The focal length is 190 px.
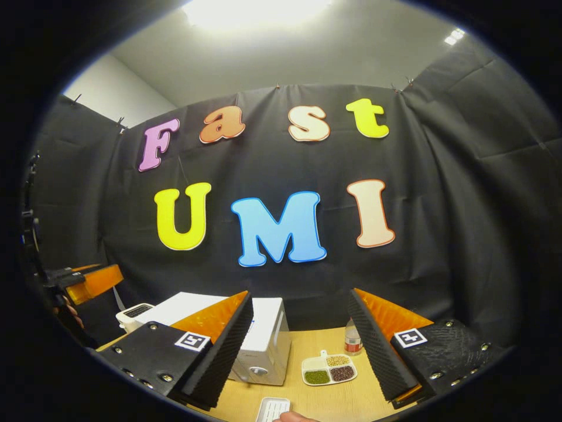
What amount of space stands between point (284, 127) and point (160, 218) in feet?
2.410

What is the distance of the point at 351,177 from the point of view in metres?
0.714

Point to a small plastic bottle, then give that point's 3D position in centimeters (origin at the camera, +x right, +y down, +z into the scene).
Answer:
(353, 340), at (20.5, 44.0, 39.9)

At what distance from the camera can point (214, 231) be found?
28.88 inches

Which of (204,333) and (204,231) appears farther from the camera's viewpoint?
(204,231)

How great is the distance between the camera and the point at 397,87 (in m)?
0.725

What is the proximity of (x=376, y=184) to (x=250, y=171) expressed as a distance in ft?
1.717

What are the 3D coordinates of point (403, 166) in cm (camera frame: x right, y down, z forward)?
(53.2, -22.7, 67.5)

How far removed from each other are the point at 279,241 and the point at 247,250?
0.135 metres

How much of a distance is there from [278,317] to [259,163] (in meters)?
0.638

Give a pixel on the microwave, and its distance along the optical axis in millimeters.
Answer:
[267,340], 323 millimeters

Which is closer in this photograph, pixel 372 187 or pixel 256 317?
pixel 256 317

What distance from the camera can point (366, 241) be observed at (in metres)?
0.676

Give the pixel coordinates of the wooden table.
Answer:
(334, 398)

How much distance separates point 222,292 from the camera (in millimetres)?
713

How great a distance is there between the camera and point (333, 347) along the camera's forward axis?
1.534 feet

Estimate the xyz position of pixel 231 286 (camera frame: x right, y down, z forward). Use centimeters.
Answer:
(-21.6, 36.0, 71.4)

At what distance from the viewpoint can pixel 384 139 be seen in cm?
70.9

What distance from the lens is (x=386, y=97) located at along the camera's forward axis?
2.356ft

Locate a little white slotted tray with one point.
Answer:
(273, 408)

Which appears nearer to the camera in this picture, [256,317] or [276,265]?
[256,317]
